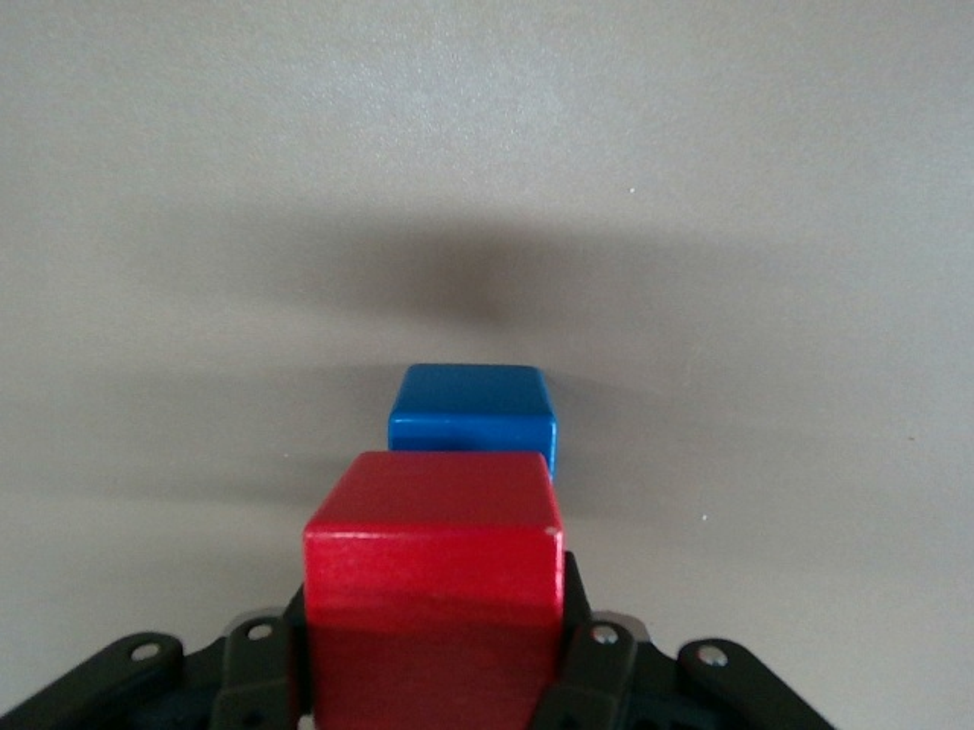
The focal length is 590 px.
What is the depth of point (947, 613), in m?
0.255
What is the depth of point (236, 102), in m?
0.186
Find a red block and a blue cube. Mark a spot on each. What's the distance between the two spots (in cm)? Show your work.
Red block: at (434, 584), depth ≈ 11.9 cm
Blue cube: at (471, 420), depth ≈ 17.4 cm
Offset in the image plane ≈ 2.9 cm
Depth offset = 17.4 - 11.9 = 5.5 cm
Total distance = √(offset in the image plane² + depth offset²) = √(2.9² + 5.5²) = 6.2 cm
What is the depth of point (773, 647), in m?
0.259
